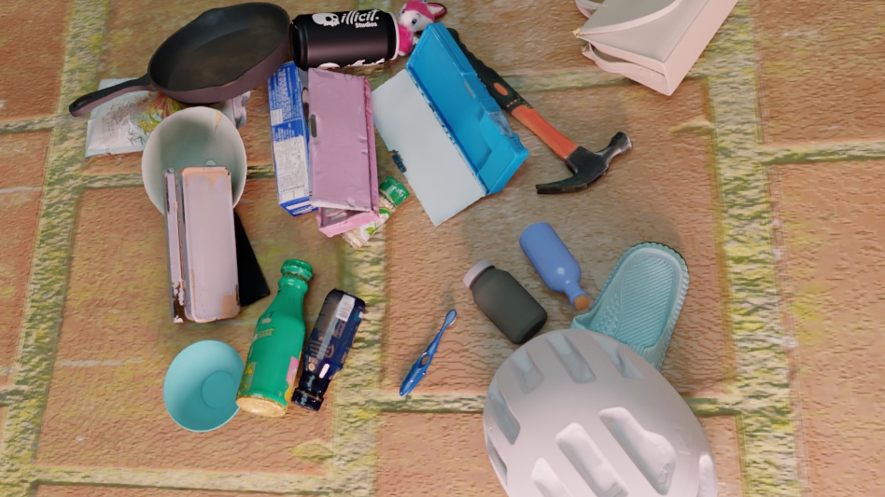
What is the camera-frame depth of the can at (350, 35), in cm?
124.3
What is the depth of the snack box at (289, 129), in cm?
125.0
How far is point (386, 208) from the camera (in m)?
1.17
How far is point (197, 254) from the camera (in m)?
1.15
